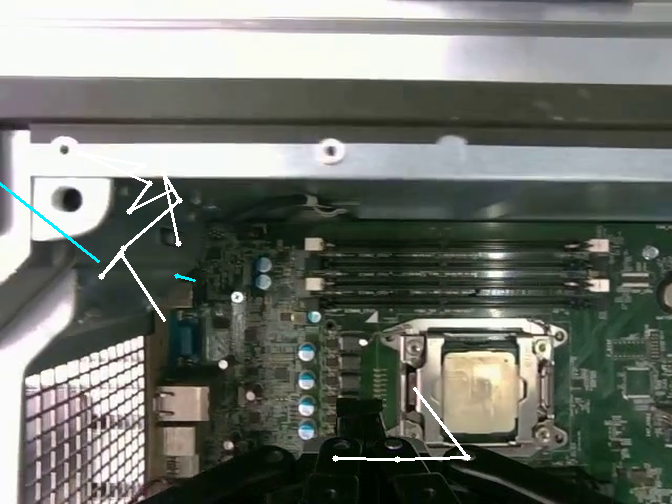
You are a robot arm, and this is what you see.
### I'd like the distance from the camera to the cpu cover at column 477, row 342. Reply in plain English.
Roughly 22.4 centimeters from the viewpoint.

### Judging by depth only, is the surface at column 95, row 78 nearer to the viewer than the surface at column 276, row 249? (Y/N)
Y

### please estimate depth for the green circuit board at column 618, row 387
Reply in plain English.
About 22.8 centimeters from the camera.

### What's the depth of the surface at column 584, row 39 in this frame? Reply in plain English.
Roughly 25.6 centimeters from the viewpoint.

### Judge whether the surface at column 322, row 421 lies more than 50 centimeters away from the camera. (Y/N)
N

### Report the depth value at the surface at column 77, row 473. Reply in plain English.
It's about 13.7 centimeters away.

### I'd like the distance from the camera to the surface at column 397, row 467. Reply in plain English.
Its depth is about 10.1 centimeters.

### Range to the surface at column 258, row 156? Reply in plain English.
It's about 7.8 centimeters away.

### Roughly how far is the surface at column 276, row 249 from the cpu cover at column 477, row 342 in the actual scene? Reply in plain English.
Roughly 12.0 centimeters.

